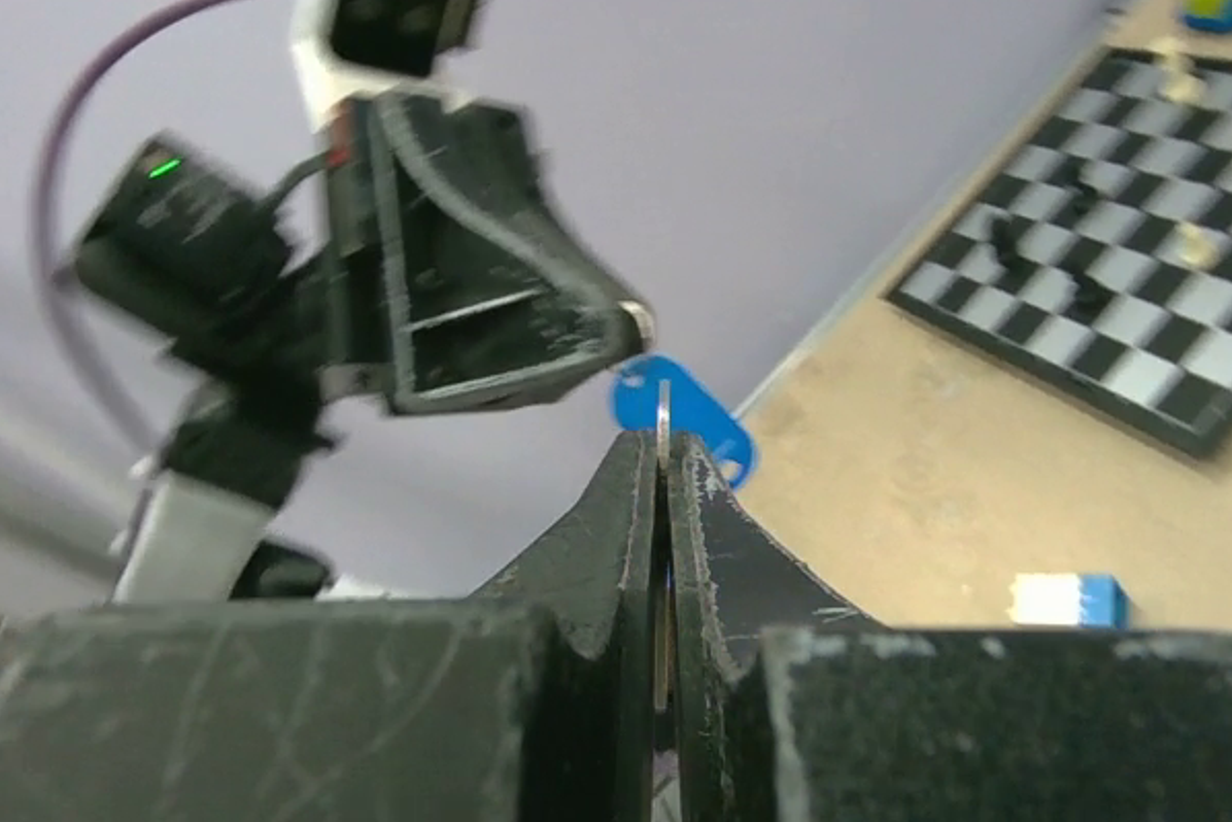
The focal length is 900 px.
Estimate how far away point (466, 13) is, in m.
0.308
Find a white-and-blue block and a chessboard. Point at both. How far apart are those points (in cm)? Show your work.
White-and-blue block: at (1057, 598), depth ≈ 54.4 cm
Chessboard: at (1057, 279), depth ≈ 70.1 cm
Difference in the image plane ≈ 21.7 cm
Depth difference = 70.1 − 54.4 = 15.7 cm
Distance = √(difference in the image plane² + depth difference²) = √(21.7² + 15.7²) = 26.8 cm
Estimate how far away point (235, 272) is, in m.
0.329
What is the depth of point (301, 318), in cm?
33.4
